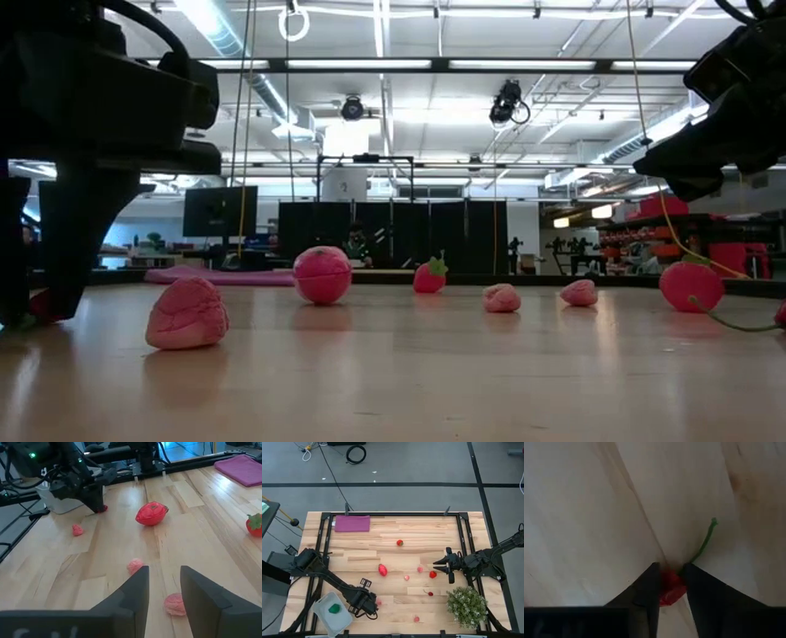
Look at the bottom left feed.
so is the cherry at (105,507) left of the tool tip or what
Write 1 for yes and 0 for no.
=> 1
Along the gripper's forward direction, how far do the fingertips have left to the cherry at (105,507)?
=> approximately 414mm
